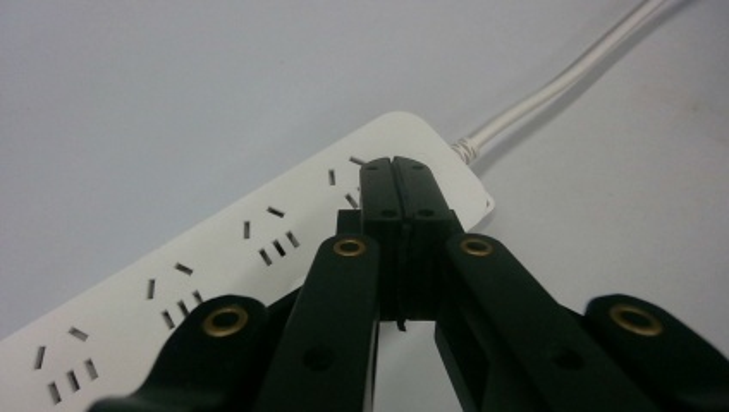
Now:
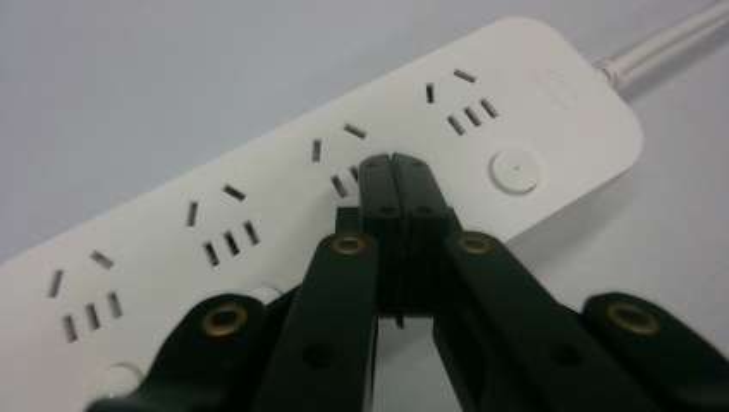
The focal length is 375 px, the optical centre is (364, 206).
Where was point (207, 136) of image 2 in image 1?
[160, 215]
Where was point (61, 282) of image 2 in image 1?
[44, 356]
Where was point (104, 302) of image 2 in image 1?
[82, 368]
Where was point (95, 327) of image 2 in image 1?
[76, 389]
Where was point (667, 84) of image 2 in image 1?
[521, 146]
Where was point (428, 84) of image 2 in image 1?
[331, 170]
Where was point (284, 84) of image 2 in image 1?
[223, 166]
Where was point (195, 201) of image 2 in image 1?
[152, 278]
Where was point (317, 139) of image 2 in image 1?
[246, 221]
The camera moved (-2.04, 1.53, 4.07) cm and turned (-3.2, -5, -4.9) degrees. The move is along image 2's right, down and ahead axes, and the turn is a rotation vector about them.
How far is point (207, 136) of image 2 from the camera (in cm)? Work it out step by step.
Same point in image 1: (160, 215)
Lens distortion: small
With the camera's turn undone = (160, 215) rotated by (3.2, 5, 4.9) degrees = (201, 179)
Parallax in y = 179 - 136 = 43 px
Pixels from centre = 179 - 206 = -27 px
Depth = (focal length × move down - pixels from centre × move ahead) / parallax = (375 × 1.53 - (-27) × 4.07) / 43 = (573.75 - (-109.89)) / 43 = 683.64 / 43 = 15.9 cm
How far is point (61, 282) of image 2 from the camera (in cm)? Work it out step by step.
Same point in image 1: (44, 356)
Lens distortion: small
With the camera's turn undone = (44, 356) rotated by (3.2, 5, 4.9) degrees = (92, 299)
Parallax in x = 92 - 61 = 31 px
Pixels from centre = 92 - 364 = -272 px
Depth = (focal length × move right - pixels from centre × move ahead) / parallax = (375 × (-2.04) - (-272) × 4.07) / 31 = (-765 - (-1107.04)) / 31 = 342.04 / 31 = 11.0 cm
